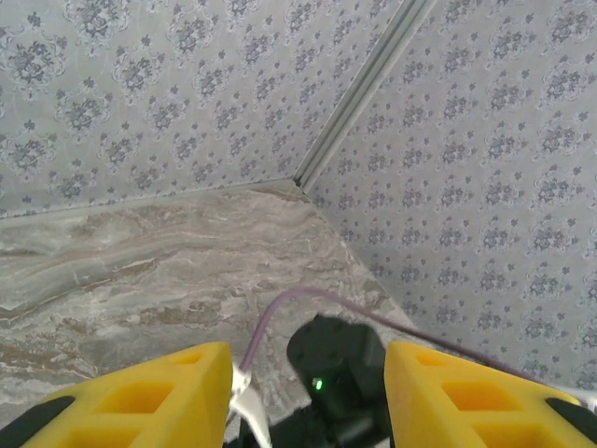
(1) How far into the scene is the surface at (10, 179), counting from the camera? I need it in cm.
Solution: about 47.9 centimeters
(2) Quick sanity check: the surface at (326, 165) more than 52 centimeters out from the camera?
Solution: yep
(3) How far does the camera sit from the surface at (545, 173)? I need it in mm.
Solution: about 631 millimeters
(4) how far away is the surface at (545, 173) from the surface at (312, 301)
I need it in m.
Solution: about 0.469 meters
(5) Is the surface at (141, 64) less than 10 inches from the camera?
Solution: nope
